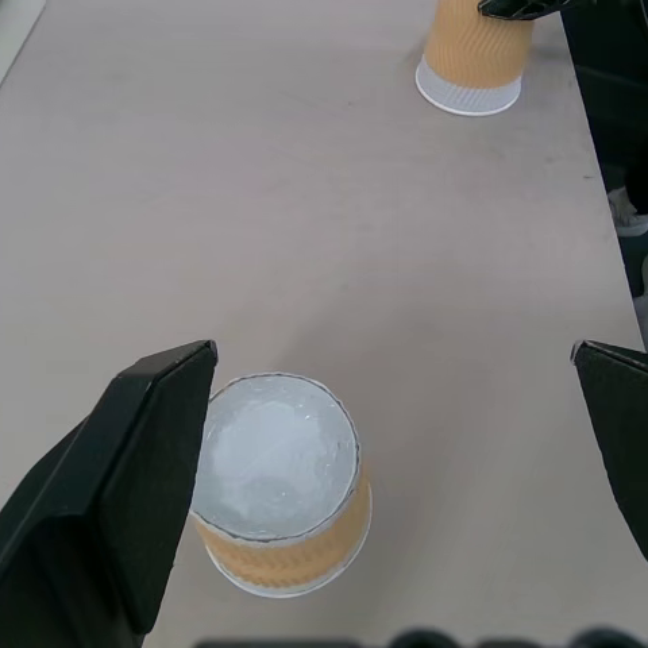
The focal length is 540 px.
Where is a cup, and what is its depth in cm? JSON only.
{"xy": [470, 70], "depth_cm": 34.5}
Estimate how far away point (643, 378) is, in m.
0.081
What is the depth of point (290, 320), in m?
0.270
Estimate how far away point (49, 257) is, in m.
0.288
